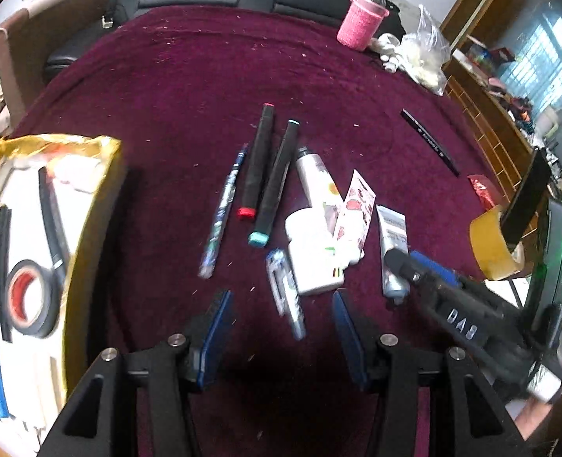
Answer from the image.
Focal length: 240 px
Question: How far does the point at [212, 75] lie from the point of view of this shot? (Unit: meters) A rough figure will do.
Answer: 0.26

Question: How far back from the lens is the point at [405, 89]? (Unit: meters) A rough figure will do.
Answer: 0.41

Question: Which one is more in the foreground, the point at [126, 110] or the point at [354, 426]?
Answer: point at [354, 426]

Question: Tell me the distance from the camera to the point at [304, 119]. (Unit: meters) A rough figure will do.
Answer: 0.26

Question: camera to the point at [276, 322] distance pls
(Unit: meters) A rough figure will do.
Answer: 0.16

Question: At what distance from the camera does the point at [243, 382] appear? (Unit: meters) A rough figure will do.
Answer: 0.14

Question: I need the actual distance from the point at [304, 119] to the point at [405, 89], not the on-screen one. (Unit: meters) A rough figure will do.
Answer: 0.33

